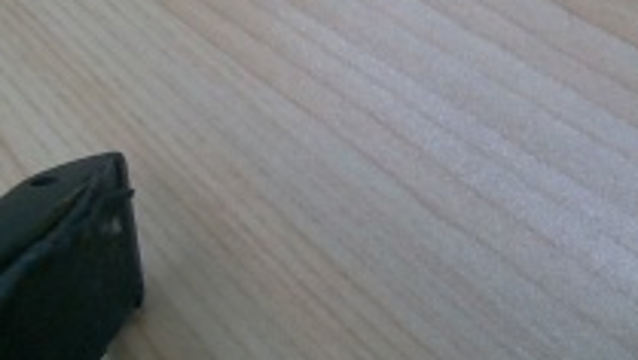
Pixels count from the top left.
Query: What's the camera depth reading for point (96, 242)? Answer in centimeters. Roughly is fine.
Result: Around 8 centimeters
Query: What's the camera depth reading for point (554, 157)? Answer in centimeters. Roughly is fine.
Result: Around 10 centimeters
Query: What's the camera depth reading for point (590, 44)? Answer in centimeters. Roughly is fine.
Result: Around 11 centimeters
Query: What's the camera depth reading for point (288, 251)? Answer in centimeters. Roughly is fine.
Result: Around 10 centimeters
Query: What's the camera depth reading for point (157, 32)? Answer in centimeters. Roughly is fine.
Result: Around 12 centimeters
